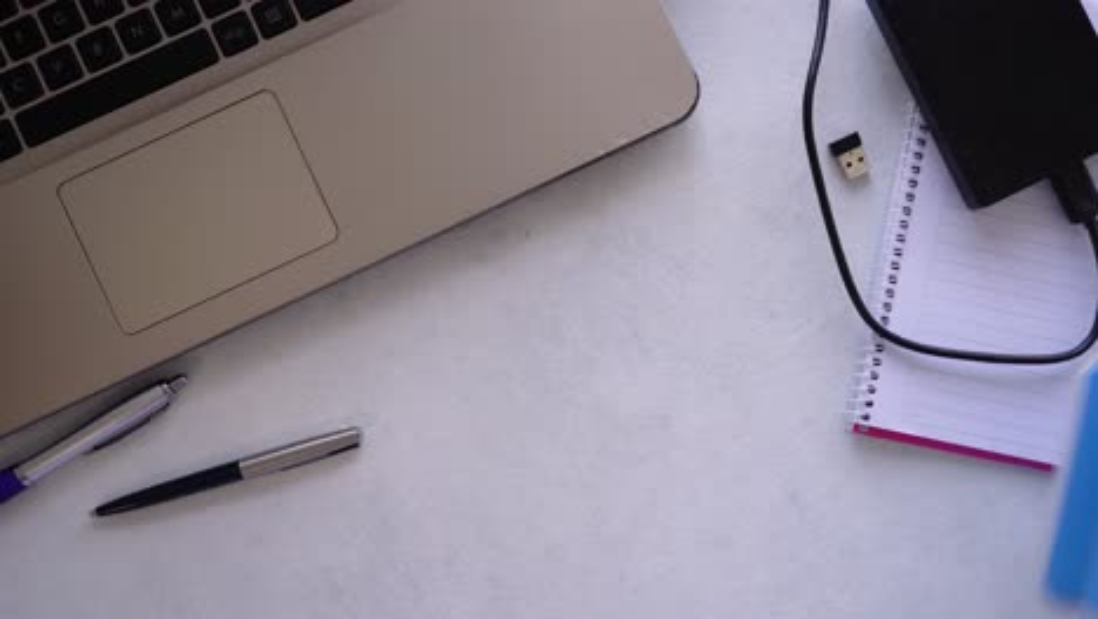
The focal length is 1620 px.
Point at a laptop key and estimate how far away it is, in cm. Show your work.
Pixel: (118, 87)
Edge pixels: (22, 132), (212, 43)
Size in the image = sqrt((212 - 22)**2 + (132 - 43)**2) = 210 px
Real size ~ 9.4 cm
Depth = focal length * real size / size in the image = 1620 * 9.4 / 210 = 72.5 cm
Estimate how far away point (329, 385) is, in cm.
76.9
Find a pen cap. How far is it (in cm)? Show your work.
Pixel: (301, 453)
Edge pixels: (240, 472), (360, 434)
Size in the image = sqrt((360 - 240)**2 + (472 - 434)**2) = 126 px
Real size ~ 5.9 cm
Depth = focal length * real size / size in the image = 1620 * 5.9 / 126 = 75.9 cm
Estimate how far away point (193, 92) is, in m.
0.73
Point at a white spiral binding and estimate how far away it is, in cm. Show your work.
Pixel: (890, 270)
Edge pixels: (857, 425), (920, 118)
Size in the image = sqrt((920 - 857)**2 + (425 - 118)**2) = 313 px
Real size ~ 14.8 cm
Depth = focal length * real size / size in the image = 1620 * 14.8 / 313 = 76.6 cm
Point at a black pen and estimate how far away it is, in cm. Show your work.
Pixel: (238, 472)
Edge pixels: (92, 512), (360, 434)
Size in the image = sqrt((360 - 92)**2 + (512 - 434)**2) = 279 px
Real size ~ 13.1 cm
Depth = focal length * real size / size in the image = 1620 * 13.1 / 279 = 76.1 cm
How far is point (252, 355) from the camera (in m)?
0.77
